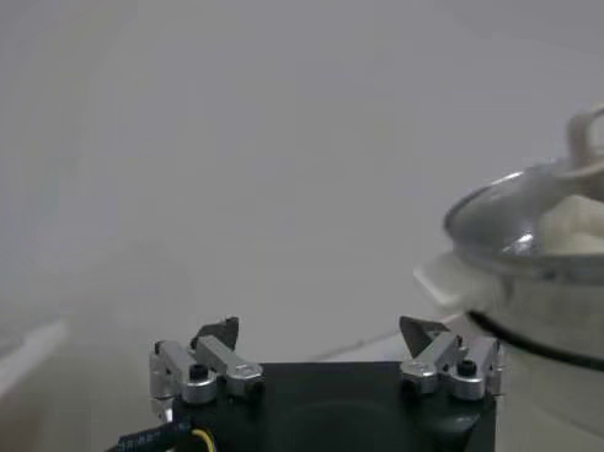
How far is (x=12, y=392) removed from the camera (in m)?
0.64

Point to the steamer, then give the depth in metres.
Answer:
(591, 355), 0.233 metres

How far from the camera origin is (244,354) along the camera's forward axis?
0.65 metres

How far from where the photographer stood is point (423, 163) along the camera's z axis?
1.992 ft

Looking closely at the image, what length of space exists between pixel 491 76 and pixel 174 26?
46.1cm

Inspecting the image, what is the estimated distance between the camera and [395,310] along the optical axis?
2.116 feet

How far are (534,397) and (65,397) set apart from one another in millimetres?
681

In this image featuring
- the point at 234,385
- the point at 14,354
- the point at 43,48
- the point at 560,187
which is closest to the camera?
the point at 234,385

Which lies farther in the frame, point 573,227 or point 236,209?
point 236,209

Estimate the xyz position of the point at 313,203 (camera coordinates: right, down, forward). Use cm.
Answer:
(1.6, -3.4, 61.2)

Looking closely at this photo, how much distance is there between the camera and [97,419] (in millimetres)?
658

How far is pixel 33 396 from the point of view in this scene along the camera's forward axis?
64.8 cm

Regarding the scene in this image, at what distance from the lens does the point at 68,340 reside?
0.64m

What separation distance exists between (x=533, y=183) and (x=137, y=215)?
52.3 cm

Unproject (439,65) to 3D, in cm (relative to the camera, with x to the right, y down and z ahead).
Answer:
(19.9, -23.1, 58.4)

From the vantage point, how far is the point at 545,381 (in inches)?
10.49

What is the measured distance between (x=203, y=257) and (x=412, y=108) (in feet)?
1.26

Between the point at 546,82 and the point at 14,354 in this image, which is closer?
the point at 14,354
